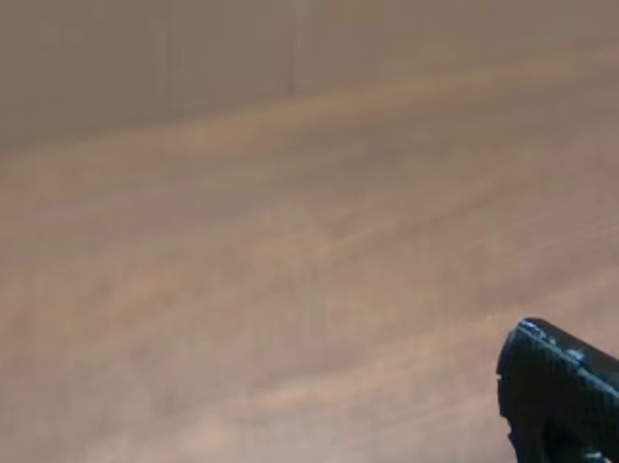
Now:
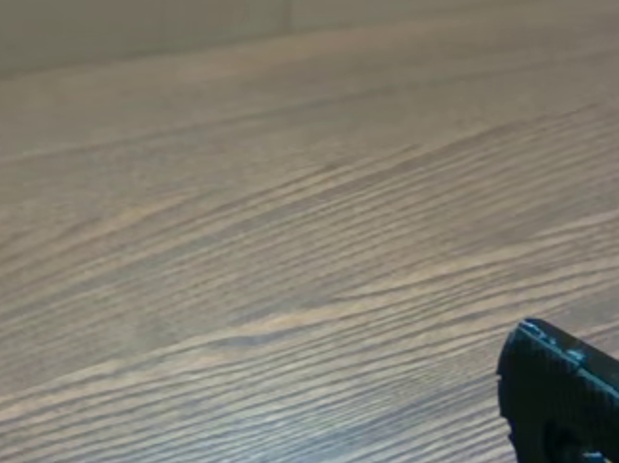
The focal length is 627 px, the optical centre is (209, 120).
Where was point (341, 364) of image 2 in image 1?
[355, 438]
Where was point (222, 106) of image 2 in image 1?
[229, 173]
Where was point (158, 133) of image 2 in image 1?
[168, 202]
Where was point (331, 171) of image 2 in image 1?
[339, 237]
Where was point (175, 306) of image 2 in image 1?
[188, 381]
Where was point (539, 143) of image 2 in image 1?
[544, 202]
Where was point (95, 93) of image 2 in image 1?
[105, 163]
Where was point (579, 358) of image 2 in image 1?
on the gripper
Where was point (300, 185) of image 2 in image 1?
[309, 252]
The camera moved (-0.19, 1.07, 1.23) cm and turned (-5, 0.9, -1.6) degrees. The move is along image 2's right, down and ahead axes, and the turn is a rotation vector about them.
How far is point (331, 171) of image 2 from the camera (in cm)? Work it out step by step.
In image 1: (339, 237)
Lens distortion: small
With the camera's turn undone = (339, 237) rotated by (5, -0.9, 1.6) degrees = (325, 184)
Parallax in y = 184 - 171 = 13 px
Pixels from centre = 184 - 120 = 64 px
Depth = (focal length * move down - pixels from centre * move ahead) / parallax = (627 * 1.07 - 64 * 1.23) / 13 = (670.89 - 78.72) / 13 = 592.17 / 13 = 45.6 cm
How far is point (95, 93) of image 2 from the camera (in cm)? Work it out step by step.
In image 1: (105, 163)
Lens distortion: small
With the camera's turn undone = (105, 163) rotated by (5, -0.9, 1.6) degrees = (95, 105)
Parallax in y = 105 - 93 = 12 px
Pixels from centre = 105 - 120 = -15 px
Depth = (focal length * move down - pixels from centre * move ahead) / parallax = (627 * 1.07 - (-15) * 1.23) / 12 = (670.89 - (-18.45)) / 12 = 689.34 / 12 = 57.4 cm
